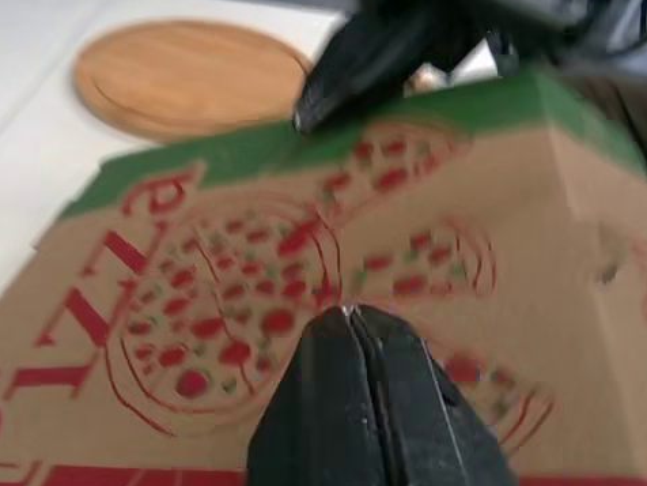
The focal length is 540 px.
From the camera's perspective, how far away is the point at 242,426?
0.408 ft

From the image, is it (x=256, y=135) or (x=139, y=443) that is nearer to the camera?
(x=139, y=443)

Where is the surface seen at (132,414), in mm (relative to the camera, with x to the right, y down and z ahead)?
(-51, 46, 138)

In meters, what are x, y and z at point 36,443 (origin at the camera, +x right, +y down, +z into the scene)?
(-0.080, 0.055, 0.141)

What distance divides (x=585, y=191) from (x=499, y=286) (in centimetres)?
4.3

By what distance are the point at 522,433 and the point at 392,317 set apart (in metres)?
0.04

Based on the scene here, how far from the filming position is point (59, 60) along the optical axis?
43.8cm

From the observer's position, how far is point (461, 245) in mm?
148

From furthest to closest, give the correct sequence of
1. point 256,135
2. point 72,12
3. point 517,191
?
1. point 72,12
2. point 256,135
3. point 517,191

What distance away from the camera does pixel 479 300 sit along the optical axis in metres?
0.13

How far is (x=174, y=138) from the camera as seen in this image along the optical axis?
0.37 meters

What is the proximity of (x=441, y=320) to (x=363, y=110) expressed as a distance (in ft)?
0.36

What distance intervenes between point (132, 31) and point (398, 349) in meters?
0.48

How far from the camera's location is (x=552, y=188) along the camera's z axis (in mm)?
153

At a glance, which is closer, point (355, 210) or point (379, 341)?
point (379, 341)

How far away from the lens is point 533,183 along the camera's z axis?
15.7 centimetres

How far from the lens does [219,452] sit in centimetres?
12.1

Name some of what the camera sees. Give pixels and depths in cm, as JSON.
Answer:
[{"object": "printed lid", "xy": [207, 342], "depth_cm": 15.1}]
